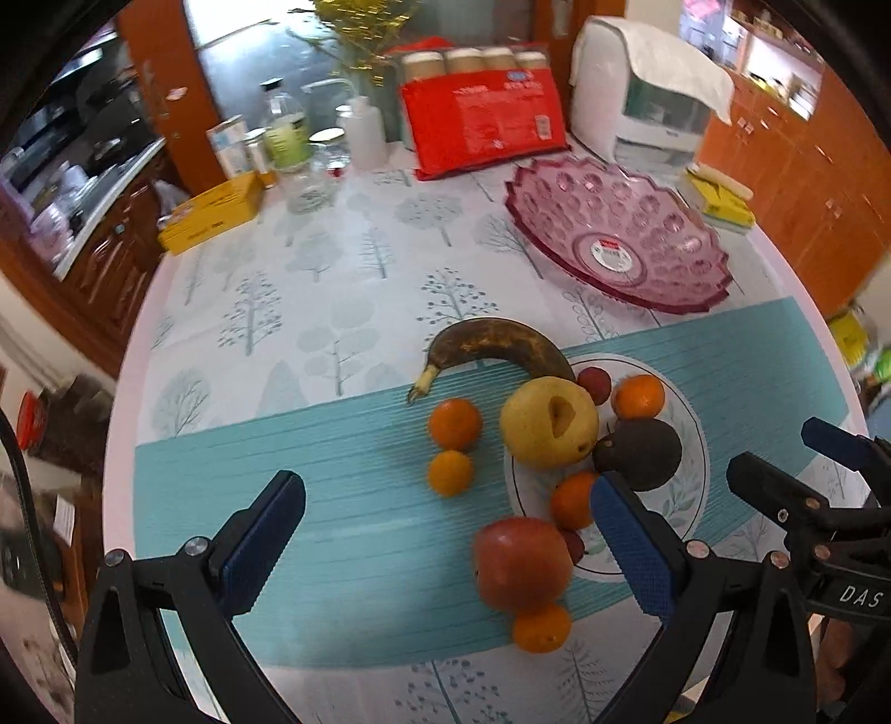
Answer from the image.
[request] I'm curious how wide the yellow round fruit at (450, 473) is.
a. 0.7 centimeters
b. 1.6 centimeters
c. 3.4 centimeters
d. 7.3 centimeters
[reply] c.
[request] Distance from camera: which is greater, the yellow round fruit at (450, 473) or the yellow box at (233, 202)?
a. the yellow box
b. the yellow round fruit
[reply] a.
